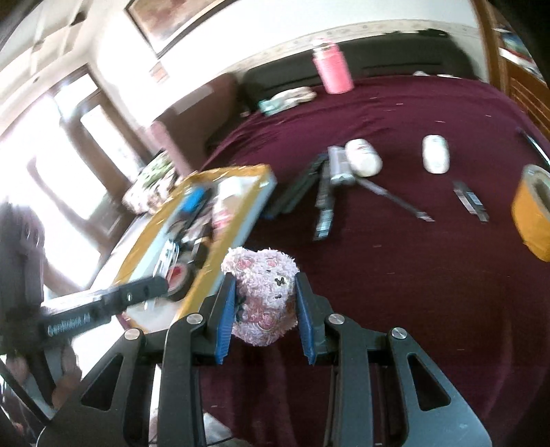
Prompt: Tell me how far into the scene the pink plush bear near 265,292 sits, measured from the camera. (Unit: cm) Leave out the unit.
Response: 10.0

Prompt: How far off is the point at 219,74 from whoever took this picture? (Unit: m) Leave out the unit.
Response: 1.669

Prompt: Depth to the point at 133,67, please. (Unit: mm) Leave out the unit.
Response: 1744

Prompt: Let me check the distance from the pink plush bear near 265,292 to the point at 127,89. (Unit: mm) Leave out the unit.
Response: 3369

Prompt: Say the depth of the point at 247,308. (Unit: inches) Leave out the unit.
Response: 3.9

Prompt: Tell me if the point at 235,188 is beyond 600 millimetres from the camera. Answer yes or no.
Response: no

